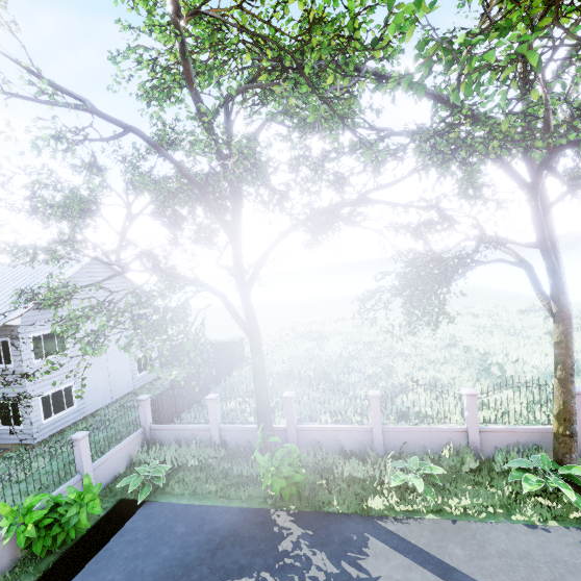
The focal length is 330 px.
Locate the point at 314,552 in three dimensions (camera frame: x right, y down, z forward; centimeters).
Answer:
(65, 687, 870)

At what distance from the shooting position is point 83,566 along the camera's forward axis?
29.5 ft

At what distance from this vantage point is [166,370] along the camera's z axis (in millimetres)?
27326

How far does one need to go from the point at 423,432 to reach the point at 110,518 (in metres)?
11.0

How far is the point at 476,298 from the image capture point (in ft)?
180

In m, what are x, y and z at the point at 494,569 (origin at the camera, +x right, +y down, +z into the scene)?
(4.76, 6.52, 7.74)

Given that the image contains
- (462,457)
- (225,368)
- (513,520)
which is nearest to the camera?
(513,520)

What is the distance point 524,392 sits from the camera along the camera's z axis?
654 inches

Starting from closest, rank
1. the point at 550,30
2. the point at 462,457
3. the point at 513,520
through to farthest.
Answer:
the point at 550,30 < the point at 513,520 < the point at 462,457

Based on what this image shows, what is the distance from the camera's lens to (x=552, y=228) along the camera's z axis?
1001 cm

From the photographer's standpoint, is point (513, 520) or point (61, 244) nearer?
point (513, 520)

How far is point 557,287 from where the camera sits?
9.97 meters

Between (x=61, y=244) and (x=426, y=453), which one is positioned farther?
(x=61, y=244)

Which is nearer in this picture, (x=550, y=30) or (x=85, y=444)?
(x=550, y=30)

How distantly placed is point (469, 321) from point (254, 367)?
28.8 meters

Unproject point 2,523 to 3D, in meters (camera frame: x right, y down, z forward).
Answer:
(-7.49, 6.07, 8.68)

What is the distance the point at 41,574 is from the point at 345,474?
893 cm

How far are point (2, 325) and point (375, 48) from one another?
51.3ft

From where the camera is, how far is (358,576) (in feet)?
26.0

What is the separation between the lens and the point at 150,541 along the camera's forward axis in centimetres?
963

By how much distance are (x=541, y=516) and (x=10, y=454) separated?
2047cm

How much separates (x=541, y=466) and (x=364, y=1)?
40.8ft

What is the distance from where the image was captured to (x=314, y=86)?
9.61 meters
